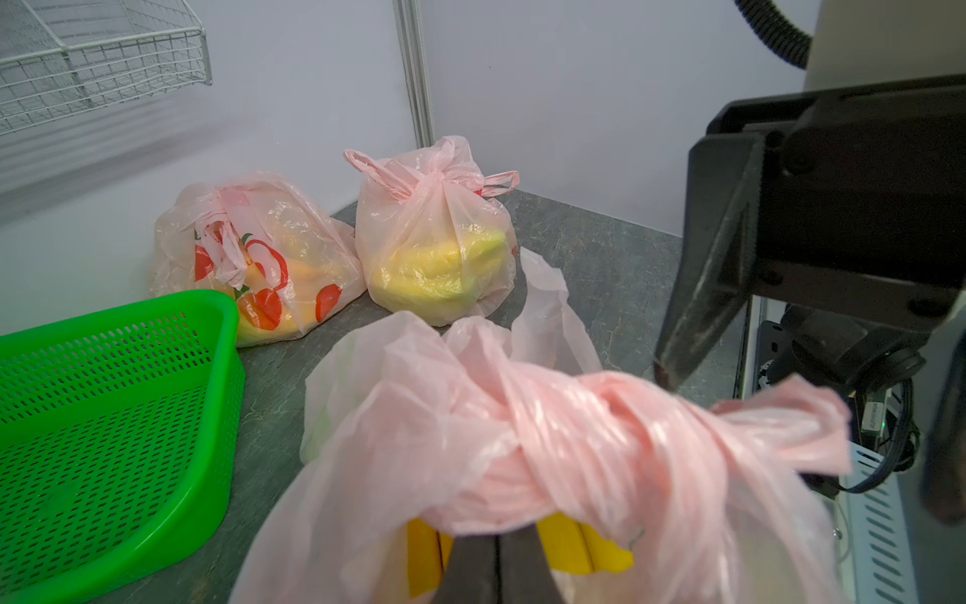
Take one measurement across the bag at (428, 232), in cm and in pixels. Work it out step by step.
Actual size ≈ 20.1 cm
Edges: (356, 242), (510, 222)
Size in the image = √((510 − 356)² + (242 − 222)²) = 155 px
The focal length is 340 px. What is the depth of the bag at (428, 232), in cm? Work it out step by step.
Distance = focal length × actual size / size in the image = 340 × 20.1 / 155 = 44.1 cm
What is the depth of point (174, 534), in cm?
25.5
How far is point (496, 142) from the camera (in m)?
0.756
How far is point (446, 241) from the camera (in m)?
0.414
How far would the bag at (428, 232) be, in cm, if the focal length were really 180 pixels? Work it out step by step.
Distance = focal length × actual size / size in the image = 180 × 20.1 / 155 = 23.3 cm
